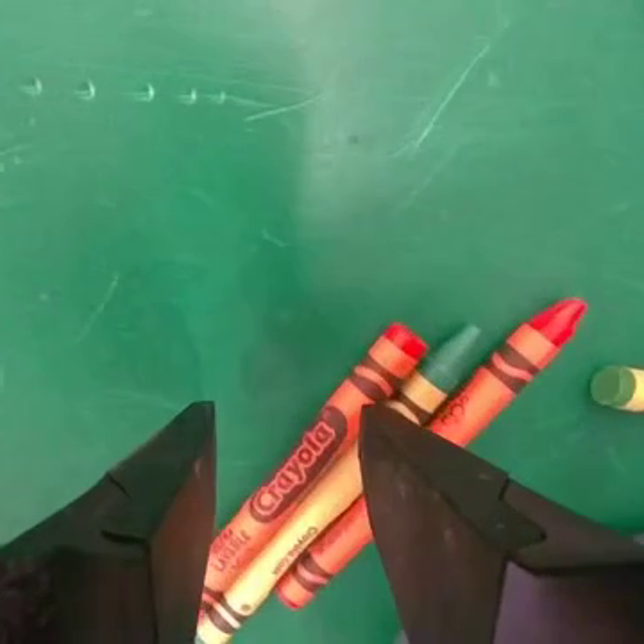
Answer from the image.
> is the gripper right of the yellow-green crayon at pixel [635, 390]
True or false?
false
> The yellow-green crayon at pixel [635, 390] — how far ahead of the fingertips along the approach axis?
around 0.8 cm
